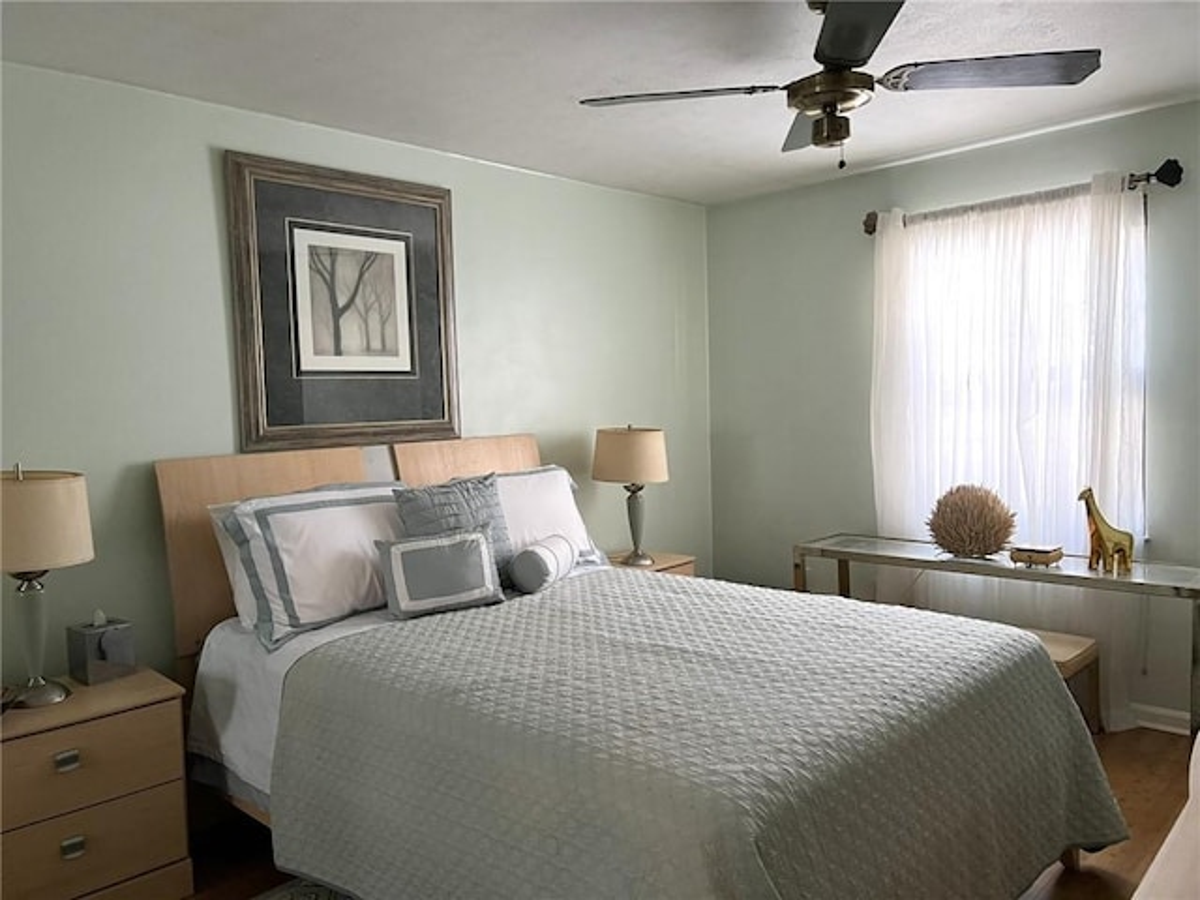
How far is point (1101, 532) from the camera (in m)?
3.410
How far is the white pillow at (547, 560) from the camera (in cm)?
309.0
